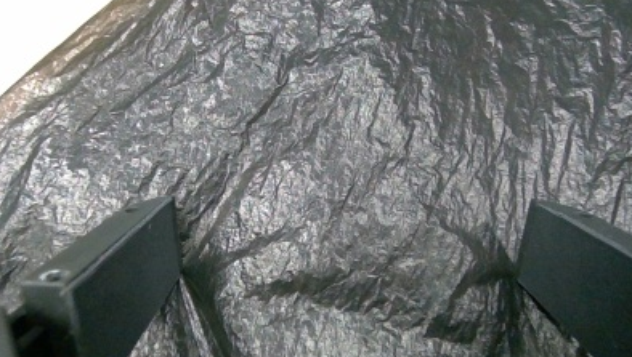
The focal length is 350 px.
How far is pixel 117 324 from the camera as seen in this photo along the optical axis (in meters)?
0.065

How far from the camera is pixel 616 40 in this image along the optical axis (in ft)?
0.508

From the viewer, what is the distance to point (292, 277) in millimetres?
121

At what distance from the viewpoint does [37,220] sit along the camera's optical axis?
0.401ft

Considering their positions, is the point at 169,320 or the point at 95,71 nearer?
the point at 169,320

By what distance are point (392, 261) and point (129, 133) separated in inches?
4.46

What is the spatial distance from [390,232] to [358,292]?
0.081ft

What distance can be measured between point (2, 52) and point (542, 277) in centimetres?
20.1

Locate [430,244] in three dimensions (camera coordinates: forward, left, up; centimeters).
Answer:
(12.8, -4.2, -2.4)

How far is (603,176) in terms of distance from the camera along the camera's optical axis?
0.430 feet

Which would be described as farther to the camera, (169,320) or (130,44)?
(130,44)

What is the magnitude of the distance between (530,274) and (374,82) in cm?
9.5

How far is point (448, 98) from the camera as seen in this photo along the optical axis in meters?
0.148

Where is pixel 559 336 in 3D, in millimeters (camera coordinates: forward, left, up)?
(103, -72, -47)

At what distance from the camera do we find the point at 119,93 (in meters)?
0.144

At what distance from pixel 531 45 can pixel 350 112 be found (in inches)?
3.52

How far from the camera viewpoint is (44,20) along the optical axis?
0.145 m

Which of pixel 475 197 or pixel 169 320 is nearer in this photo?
pixel 169 320

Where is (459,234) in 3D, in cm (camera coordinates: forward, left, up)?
(12.8, -5.3, -2.1)

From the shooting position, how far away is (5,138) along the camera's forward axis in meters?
0.132

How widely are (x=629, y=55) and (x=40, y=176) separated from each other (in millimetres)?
245
